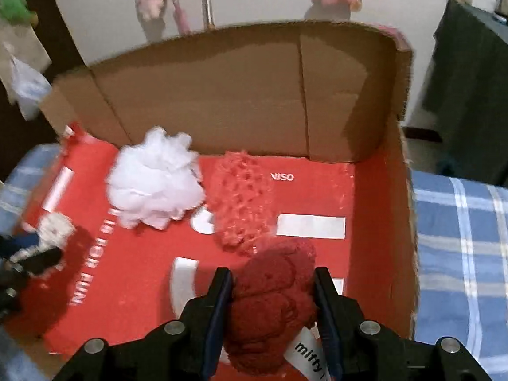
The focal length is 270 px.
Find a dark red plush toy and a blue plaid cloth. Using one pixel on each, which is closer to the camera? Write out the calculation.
Dark red plush toy: pixel (273, 303), depth ≈ 9.3 cm
Blue plaid cloth: pixel (492, 231), depth ≈ 19.2 cm
Comparison: 9.3 < 19.2
Answer: dark red plush toy
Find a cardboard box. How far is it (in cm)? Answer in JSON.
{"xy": [320, 91], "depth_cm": 20.0}
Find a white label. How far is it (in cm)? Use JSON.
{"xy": [305, 353], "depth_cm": 9.0}
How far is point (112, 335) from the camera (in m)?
0.19
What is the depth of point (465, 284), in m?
0.17
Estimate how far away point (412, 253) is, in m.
0.12
